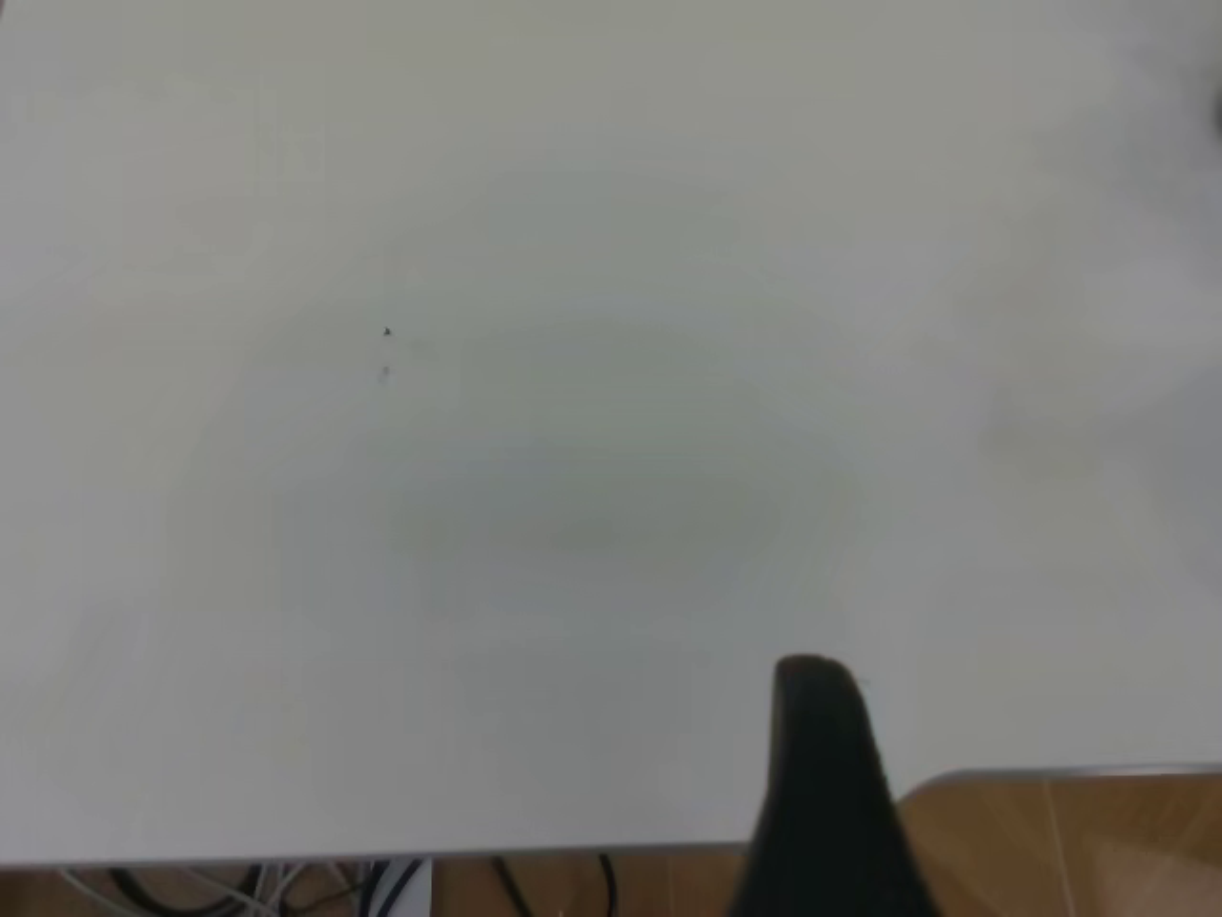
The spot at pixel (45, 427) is zero centimetres above the tabletop.
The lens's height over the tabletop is forty-seven centimetres.
